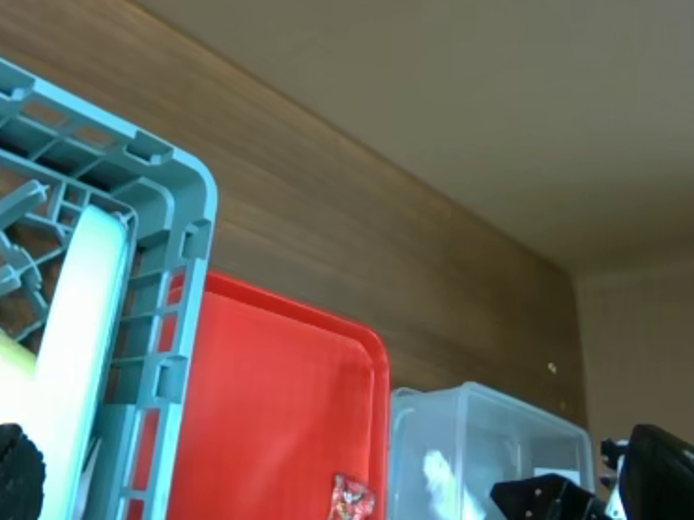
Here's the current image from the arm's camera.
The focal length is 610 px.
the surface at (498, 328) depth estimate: 879 millimeters
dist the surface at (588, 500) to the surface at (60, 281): 469 millimeters
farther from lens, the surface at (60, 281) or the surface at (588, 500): the surface at (588, 500)
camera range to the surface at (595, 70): 571 millimeters
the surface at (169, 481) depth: 354 millimeters
